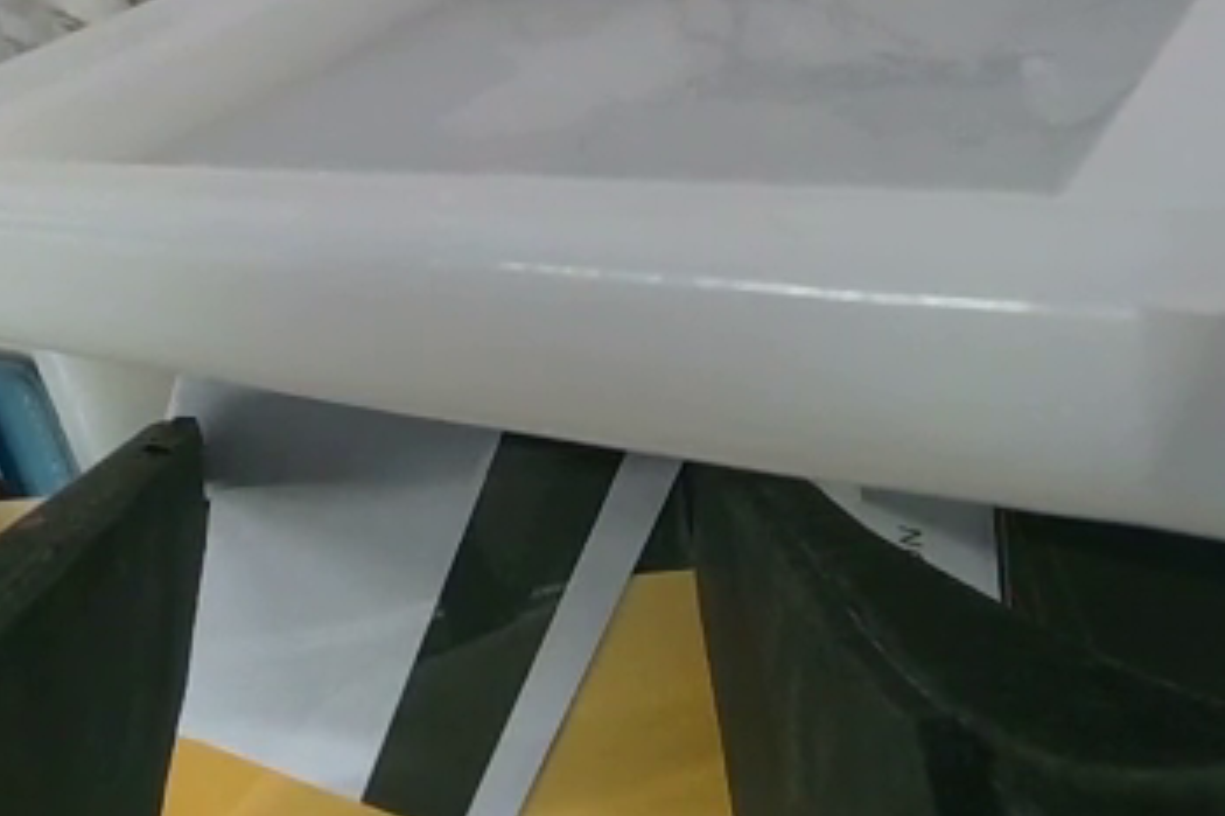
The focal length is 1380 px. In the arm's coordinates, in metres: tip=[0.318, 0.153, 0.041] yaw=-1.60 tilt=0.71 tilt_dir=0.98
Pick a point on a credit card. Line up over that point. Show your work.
Credit card: pixel (383, 614)
Spot straight below the gripper: (443, 452)
Gap right in the image: about -0.003 m
Gap up in the image: about -0.020 m
Image right, in the arm's axes = (cos(yaw), sin(yaw)) = (cos(-1.60), sin(-1.60)) = (-0.029, -1.000)
Image up, in the arm's axes = (-sin(yaw), cos(yaw)) = (1.000, -0.029)
Move = gap right * image right + gap up * image up = -0.003 * (-0.029, -1.000) + (-0.020) * (1.000, -0.029) = (-0.020, 0.004) m
Target = tip + move = (0.318, 0.153) + (-0.020, 0.004) = (0.298, 0.157) m
Distance to move = sqrt((-0.020)^2 + 0.004^2) = 0.02040 m
Lined up already (within 0.02 m)? 0.02040 >= 0.02, so no
